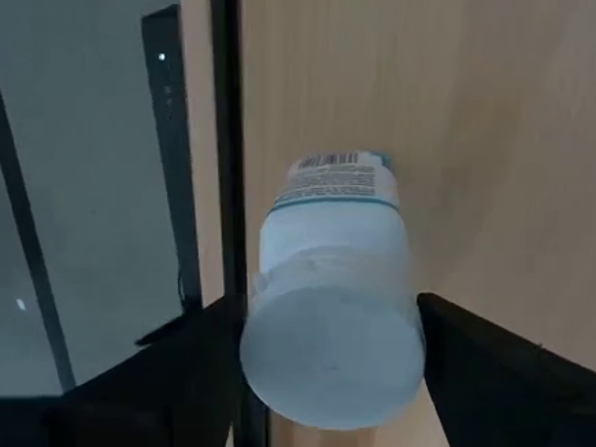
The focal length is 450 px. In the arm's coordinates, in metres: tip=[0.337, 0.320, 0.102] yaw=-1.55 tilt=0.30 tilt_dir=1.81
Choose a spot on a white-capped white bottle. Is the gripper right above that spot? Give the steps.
White-capped white bottle: pixel (332, 317)
Where the gripper would land: (339, 315)
Offset right in the image ≈ 0.002 m
Offset up in the image ≈ 0.013 m
Image right, in the arm's axes = (cos(yaw), sin(yaw)) = (cos(-1.55), sin(-1.55)) = (0.021, -1.000)
Image up, in the arm's axes = (-sin(yaw), cos(yaw)) = (1.000, 0.021)
Move = offset right · image right + offset up · image up = 0.002 · (0.021, -1.000) + 0.013 · (1.000, 0.021) = (0.013, -0.002) m
New position = tip + move = (0.337, 0.320) + (0.013, -0.002) = (0.350, 0.318) m
Length of the move = √(0.013² + (-0.002)²) = 0.013 m
Lined up (within 0.02 m)? 0.013 < 0.02, so yes
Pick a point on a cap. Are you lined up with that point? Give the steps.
Cap: pixel (270, 284)
Where the gripper would land: (339, 315)
Offset right in the image ≈ -0.011 m
Offset up in the image ≈ 0.017 m
Image right, in the arm's axes = (cos(yaw), sin(yaw)) = (cos(-1.55), sin(-1.55)) = (0.021, -1.000)
Image up, in the arm's axes = (-sin(yaw), cos(yaw)) = (1.000, 0.021)
Move = offset right · image right + offset up · image up = -0.011 · (0.021, -1.000) + 0.017 · (1.000, 0.021) = (0.017, 0.011) m
New position = tip + move = (0.337, 0.320) + (0.017, 0.011) = (0.354, 0.331) m
Length of the move = √(0.017² + 0.011²) = 0.02025 m
Lined up (within 0.02 m)? 0.02025 ≥ 0.02, so no
